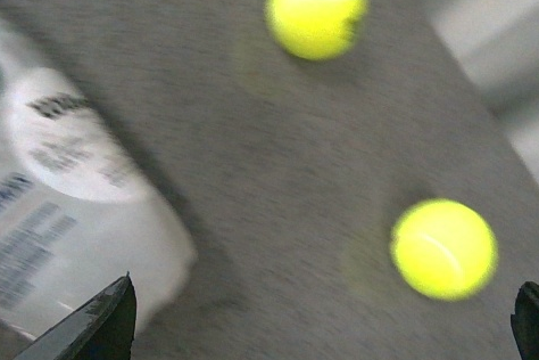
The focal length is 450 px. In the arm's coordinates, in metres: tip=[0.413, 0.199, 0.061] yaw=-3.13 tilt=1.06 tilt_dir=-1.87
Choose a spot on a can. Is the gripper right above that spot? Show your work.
Can: at (19, 197)
Where the gripper would land: (140, 357)
Gap right in the image ~ -0.068 m
Gap up in the image ~ 0.046 m
Image right, in the arm's axes = (cos(yaw), sin(yaw)) = (cos(-3.13), sin(-3.13)) = (-1.000, -0.012)
Image up, in the arm's axes = (-sin(yaw), cos(yaw)) = (0.012, -1.000)
Move = gap right * image right + gap up * image up = -0.068 * (-1.000, -0.012) + 0.046 * (0.012, -1.000) = (0.069, -0.045) m
Target = tip + move = (0.413, 0.199) + (0.069, -0.045) = (0.482, 0.154) m
Distance to move = sqrt(0.069**2 + (-0.045)**2) = 0.082 m
Lined up (within 0.02 m)? 0.082 >= 0.02, so no
